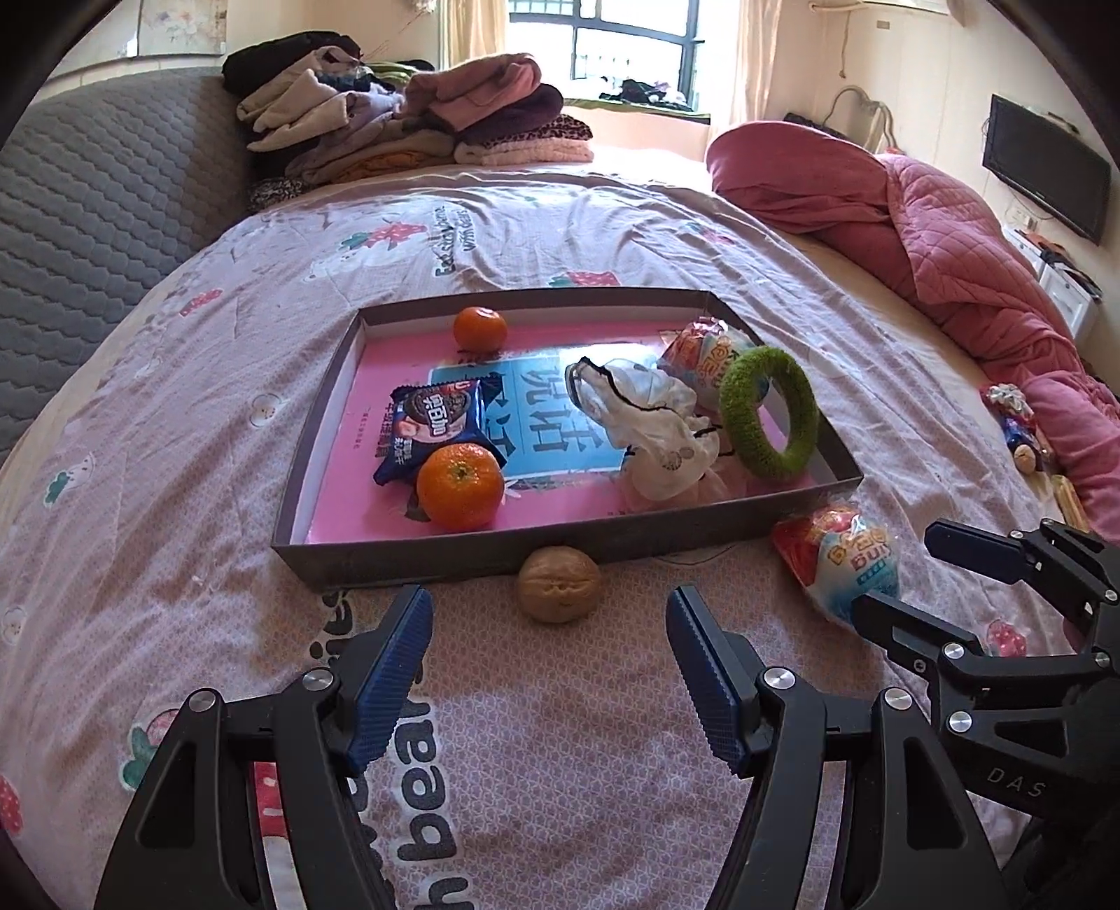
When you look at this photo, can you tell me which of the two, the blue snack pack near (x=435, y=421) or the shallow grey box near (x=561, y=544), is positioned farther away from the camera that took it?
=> The blue snack pack.
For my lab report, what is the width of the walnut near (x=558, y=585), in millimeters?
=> 34 millimeters.
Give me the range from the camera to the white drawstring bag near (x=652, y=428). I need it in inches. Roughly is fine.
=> 7 inches.
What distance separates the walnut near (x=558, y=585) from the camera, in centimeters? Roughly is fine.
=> 16 centimeters.
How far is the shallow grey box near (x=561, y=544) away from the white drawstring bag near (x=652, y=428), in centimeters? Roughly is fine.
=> 6 centimeters.
